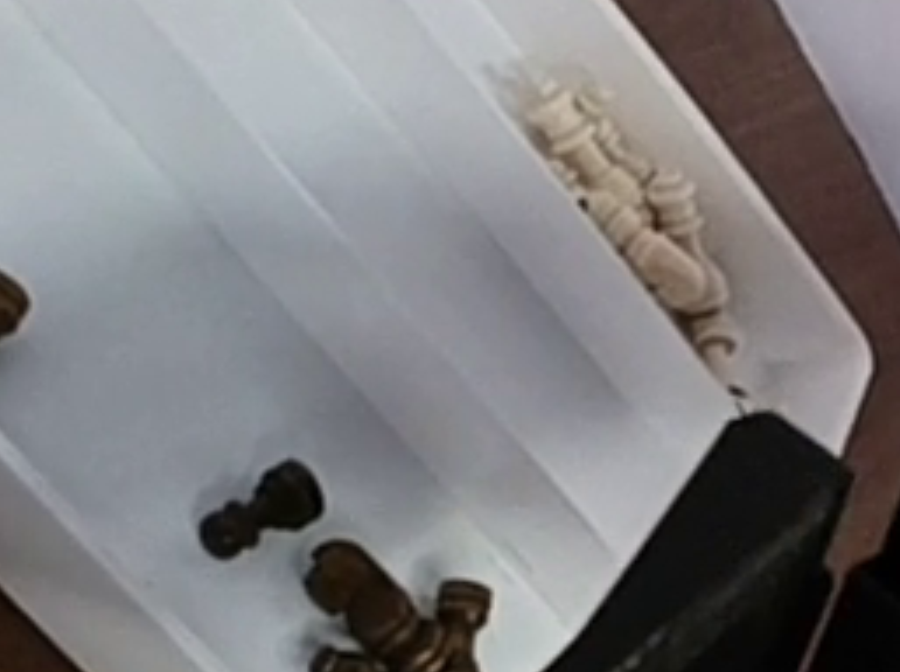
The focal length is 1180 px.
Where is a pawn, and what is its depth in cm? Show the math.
Location: (288, 502)
Edges: (201, 540), (317, 482)
Span in pixels = sqrt((317 - 201)^2 + (540 - 482)^2) = 130 px
True span ≈ 2.9 cm
Depth = focal length * true span / span in pixels = 1180 * 2.9 / 130 = 26.3 cm
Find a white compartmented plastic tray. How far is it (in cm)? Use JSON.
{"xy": [187, 82], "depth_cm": 25.6}
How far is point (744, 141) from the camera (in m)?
0.484
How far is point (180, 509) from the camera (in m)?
0.253
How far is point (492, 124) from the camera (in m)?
0.325
